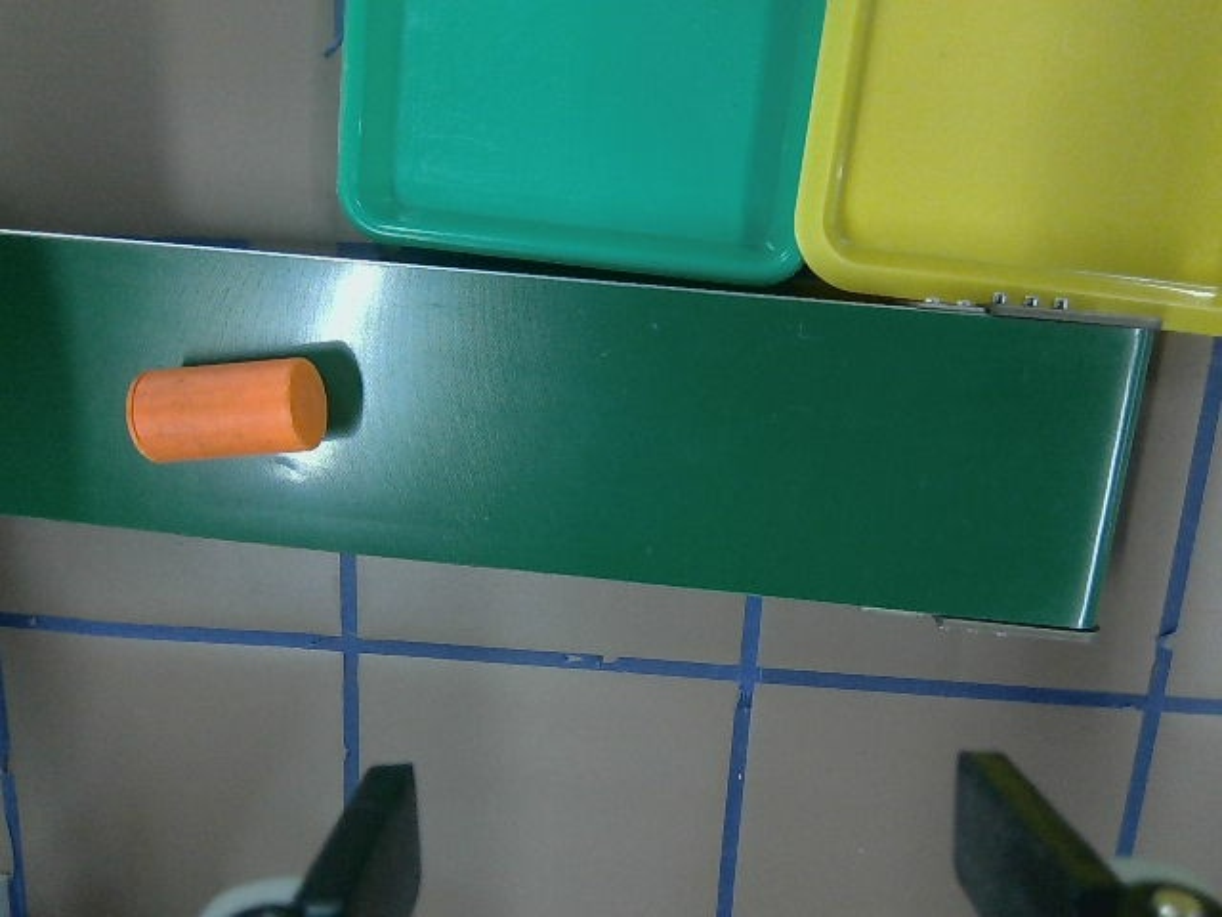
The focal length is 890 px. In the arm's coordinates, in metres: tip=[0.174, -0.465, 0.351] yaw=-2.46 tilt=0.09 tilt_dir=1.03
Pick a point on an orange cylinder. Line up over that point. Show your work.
Orange cylinder: pixel (226, 409)
Going straight down, the gripper lands at: (686, 494)
Gap right in the image ≈ -0.217 m
Gap up in the image ≈ 0.048 m
Image right, in the arm's axes = (cos(yaw), sin(yaw)) = (cos(-2.46), sin(-2.46)) = (-0.777, -0.630)
Image up, in the arm's axes = (-sin(yaw), cos(yaw)) = (0.630, -0.777)
Move = gap right × image right + gap up × image up = -0.217 × (-0.777, -0.630) + 0.048 × (0.630, -0.777) = (0.199, 0.099) m
Target = tip + move = (0.174, -0.465) + (0.199, 0.099) = (0.373, -0.366) m
Distance to move = √(0.199² + 0.099²) = 0.222 m
Lined up to begin with (within 0.02 m)? 0.222 ≥ 0.02, so no
